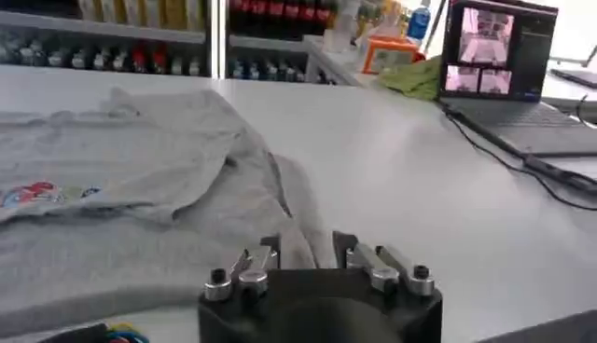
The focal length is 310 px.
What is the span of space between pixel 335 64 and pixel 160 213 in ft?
2.53

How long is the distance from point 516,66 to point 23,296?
100.4 cm

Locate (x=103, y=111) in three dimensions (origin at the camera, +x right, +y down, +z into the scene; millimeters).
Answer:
(-293, -97, 450)

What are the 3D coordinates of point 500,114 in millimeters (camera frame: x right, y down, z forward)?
(453, -144, 699)

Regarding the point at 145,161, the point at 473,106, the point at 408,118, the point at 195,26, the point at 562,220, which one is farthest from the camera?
the point at 195,26

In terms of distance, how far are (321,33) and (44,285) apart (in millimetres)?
1395

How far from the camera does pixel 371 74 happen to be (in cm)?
87.1

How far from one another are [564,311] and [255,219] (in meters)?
0.30

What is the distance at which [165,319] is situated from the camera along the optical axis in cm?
21.8

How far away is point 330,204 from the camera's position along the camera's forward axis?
35.7cm

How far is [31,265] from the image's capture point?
23.3cm

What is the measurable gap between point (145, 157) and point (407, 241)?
318mm

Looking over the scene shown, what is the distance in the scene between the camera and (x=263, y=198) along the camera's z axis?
0.35 metres

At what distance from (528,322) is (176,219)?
32.9cm

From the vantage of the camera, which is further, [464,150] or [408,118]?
[408,118]

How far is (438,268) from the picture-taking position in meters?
0.30

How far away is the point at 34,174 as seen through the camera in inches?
12.50

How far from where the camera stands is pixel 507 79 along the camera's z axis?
0.78m

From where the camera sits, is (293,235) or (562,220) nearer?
(293,235)

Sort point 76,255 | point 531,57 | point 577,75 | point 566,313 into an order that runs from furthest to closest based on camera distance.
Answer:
point 577,75 → point 531,57 → point 566,313 → point 76,255

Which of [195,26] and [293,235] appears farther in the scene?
[195,26]

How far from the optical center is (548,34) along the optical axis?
78.7 centimetres

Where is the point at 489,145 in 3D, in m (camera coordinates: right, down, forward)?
(0.350, -0.059, 0.573)
